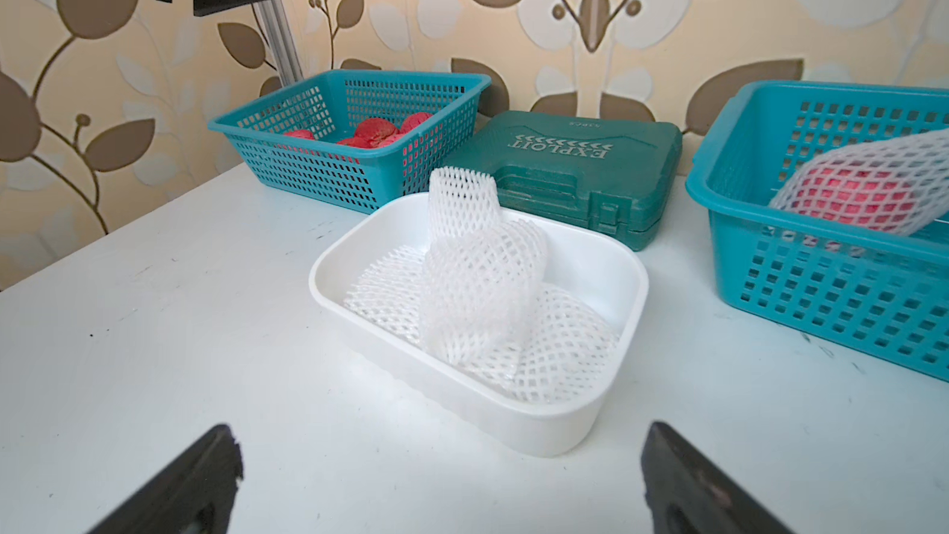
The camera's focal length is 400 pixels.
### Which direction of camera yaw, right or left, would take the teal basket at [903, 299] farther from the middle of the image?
left

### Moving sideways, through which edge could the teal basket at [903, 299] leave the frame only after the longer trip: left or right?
left

